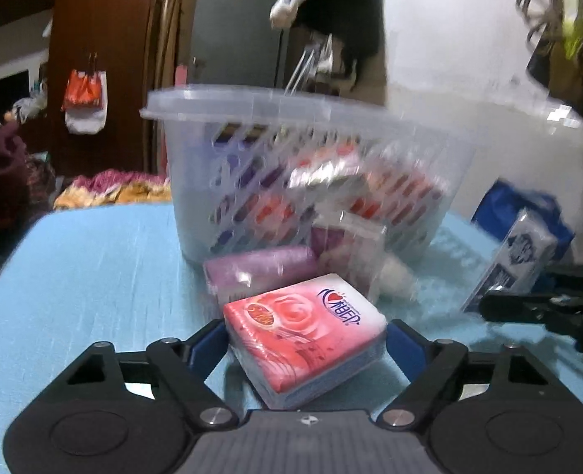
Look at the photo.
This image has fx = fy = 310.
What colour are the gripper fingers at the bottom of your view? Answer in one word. Black
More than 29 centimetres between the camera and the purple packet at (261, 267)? Nope
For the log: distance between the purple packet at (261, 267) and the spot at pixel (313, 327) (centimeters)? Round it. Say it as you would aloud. Six centimetres
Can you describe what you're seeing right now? A black gripper is around a pink-topped packet on a light blue table, with more packets behind it and a large whitish container holding others.
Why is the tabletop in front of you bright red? The tabletop isn't red; it's light blue.
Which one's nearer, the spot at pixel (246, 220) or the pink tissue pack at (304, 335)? The pink tissue pack at (304, 335)
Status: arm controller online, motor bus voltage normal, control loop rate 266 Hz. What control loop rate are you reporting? 266 Hz
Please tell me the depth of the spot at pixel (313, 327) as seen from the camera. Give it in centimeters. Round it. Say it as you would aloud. Thirteen centimetres
